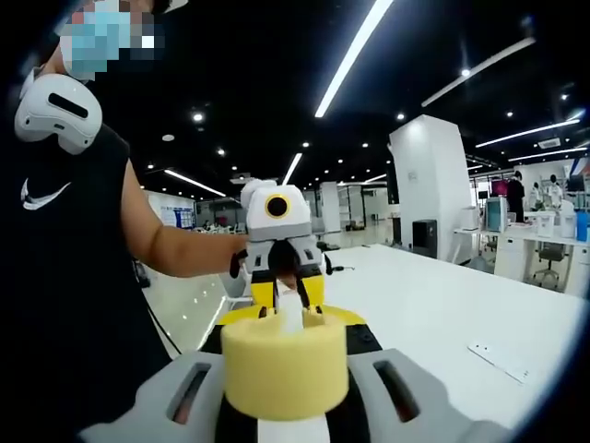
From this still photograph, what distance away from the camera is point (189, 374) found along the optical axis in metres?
0.044

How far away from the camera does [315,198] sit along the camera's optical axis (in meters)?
5.685

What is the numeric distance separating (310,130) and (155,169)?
397.9 centimetres

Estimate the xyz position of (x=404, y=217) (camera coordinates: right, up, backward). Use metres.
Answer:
(2.038, 0.090, -3.146)

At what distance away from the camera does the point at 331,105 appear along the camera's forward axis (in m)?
2.598

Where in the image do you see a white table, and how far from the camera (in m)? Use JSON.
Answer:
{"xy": [442, 314], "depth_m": 0.503}

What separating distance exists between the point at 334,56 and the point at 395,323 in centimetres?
242.9

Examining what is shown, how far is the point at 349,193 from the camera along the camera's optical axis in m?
5.290

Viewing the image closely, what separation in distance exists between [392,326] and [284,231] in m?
0.592

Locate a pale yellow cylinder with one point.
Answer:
[286,378]

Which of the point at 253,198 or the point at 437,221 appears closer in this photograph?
the point at 253,198

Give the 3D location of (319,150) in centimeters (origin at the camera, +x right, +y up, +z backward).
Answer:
(63.8, 169.1, -438.1)

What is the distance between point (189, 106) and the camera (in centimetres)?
221.4

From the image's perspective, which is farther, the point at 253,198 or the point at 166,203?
the point at 166,203

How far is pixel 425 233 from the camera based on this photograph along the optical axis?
2404 mm

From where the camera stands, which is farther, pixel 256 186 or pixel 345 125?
pixel 345 125

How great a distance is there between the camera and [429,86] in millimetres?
1719

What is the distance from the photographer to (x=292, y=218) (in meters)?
0.224

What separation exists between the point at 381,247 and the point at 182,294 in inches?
133.71
